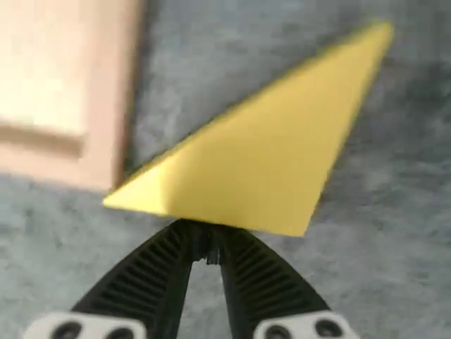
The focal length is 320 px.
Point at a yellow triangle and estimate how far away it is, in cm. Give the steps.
Location: (252, 169)
Edge pixels: (240, 103), (312, 212)
Span in the image = √((312 − 240)² + (212 − 103)²) = 131 px
True span ≈ 4.4 cm
Distance from the camera = focal length × true span ÷ span in the image = 320 × 4.4 ÷ 131 = 10.7 cm
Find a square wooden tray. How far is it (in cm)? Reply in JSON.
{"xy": [68, 51], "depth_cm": 9.0}
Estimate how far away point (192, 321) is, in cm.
14.7
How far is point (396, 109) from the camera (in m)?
0.099
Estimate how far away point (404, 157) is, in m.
0.106
